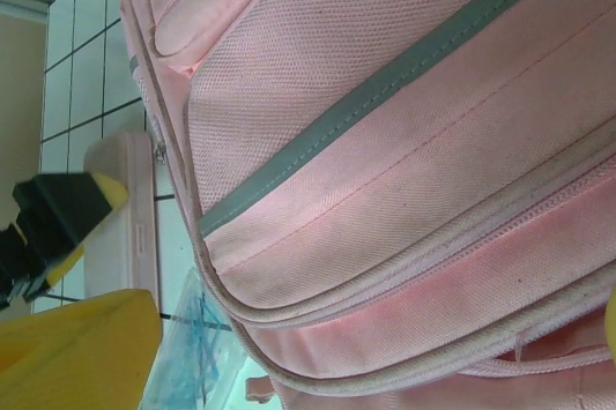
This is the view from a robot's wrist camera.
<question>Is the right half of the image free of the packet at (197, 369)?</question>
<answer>yes</answer>
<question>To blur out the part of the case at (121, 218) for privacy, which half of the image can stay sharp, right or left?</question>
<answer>right</answer>
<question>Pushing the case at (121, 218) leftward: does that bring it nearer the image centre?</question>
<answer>no</answer>
